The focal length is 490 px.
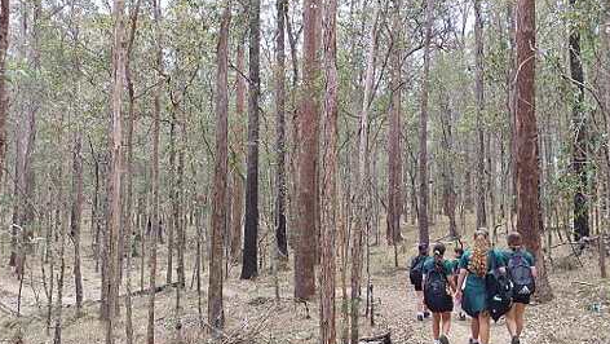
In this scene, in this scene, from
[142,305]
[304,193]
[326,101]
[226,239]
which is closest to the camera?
[326,101]

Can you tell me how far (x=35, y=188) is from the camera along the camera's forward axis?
24.3m

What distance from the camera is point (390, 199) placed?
64.7 ft

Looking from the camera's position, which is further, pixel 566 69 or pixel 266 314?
pixel 566 69

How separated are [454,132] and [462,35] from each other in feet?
26.1

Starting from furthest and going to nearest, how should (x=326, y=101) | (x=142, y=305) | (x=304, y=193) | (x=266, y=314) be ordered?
(x=142, y=305) > (x=304, y=193) > (x=266, y=314) > (x=326, y=101)

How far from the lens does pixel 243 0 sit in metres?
12.9

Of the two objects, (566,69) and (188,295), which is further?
(188,295)

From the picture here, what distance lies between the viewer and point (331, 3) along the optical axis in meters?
5.66

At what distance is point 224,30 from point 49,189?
5.58m

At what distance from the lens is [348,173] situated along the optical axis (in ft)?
38.9

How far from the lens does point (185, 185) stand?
65.6 feet

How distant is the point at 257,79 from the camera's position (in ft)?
47.8

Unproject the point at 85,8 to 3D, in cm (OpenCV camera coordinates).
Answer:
(-566, -424, 1277)

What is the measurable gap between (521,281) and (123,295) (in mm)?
13925

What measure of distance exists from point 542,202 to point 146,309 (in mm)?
11633

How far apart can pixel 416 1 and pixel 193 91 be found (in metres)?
6.68

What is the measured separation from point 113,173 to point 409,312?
272 inches

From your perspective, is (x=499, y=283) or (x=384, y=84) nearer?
(x=499, y=283)

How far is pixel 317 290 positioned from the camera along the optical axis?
11.5 meters

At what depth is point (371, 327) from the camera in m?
9.15

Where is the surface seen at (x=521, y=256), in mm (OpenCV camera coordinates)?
(2822, 1102, 6235)

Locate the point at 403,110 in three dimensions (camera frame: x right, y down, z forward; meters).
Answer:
(4.86, -3.02, 23.61)
